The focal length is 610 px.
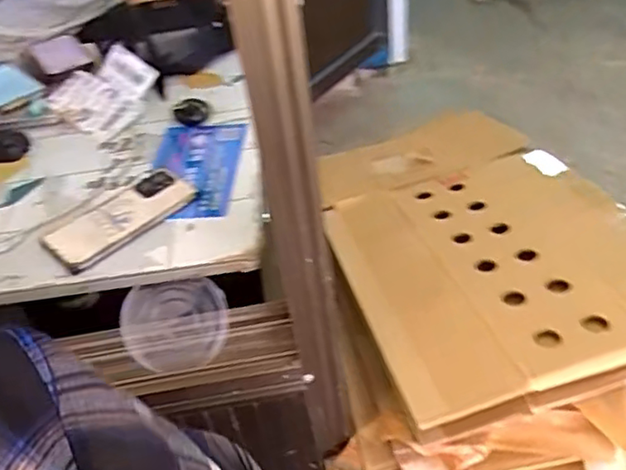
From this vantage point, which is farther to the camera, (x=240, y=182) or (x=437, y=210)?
(x=437, y=210)

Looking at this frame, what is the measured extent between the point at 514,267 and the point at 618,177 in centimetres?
161.3

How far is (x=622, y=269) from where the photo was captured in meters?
0.722

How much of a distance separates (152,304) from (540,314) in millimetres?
439

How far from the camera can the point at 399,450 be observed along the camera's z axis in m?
0.700

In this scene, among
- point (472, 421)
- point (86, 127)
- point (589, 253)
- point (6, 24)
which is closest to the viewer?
point (472, 421)

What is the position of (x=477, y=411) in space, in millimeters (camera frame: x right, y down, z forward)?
(168, 180, 619)

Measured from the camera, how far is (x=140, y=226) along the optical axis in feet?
2.136

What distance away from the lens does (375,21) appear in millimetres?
2389

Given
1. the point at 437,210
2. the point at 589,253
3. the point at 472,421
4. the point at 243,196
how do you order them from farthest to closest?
1. the point at 437,210
2. the point at 589,253
3. the point at 243,196
4. the point at 472,421

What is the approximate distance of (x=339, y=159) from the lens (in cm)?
118.9

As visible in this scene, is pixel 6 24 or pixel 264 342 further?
pixel 6 24

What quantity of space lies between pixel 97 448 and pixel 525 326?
1.903ft

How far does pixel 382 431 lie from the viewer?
0.691 meters

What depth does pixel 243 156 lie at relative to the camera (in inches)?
29.05

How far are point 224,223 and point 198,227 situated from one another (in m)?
0.029

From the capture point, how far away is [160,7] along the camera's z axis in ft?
3.130

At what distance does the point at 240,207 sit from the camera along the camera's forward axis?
67.2cm

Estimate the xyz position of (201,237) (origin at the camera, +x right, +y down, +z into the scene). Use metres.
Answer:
(-0.120, 0.002, 0.651)

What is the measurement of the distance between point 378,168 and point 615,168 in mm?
1446

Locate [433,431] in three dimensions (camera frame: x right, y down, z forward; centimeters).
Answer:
(12.4, 20.2, 62.4)

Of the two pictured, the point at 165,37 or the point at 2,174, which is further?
the point at 165,37

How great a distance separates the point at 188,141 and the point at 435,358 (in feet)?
1.334
